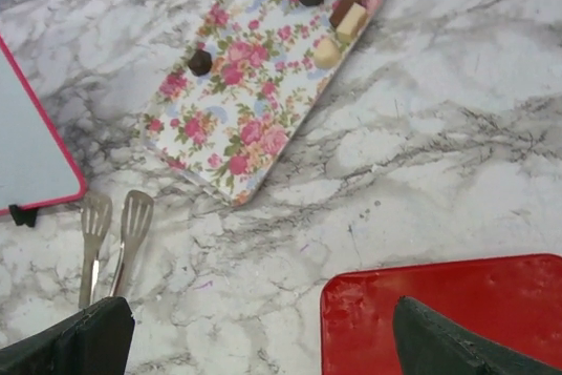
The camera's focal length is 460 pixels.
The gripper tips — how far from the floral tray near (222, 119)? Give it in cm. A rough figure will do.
43 cm.
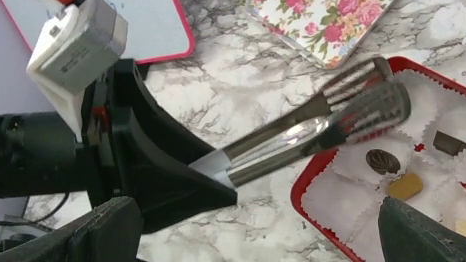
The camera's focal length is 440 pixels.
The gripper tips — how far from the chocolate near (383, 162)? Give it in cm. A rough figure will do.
32 cm.
